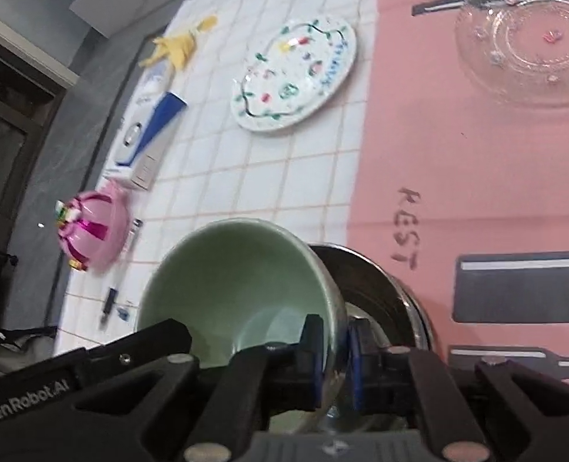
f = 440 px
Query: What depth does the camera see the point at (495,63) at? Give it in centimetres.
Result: That's 29.6 cm.
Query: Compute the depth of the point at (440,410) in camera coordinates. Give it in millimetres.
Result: Close to 67 mm.
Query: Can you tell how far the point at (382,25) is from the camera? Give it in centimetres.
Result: Approximately 38.1 cm.
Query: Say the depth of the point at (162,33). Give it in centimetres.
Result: Looks like 167.5 cm.
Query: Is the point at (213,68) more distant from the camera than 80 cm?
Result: No.
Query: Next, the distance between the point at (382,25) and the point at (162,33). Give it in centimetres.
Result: I get 156.5 cm.
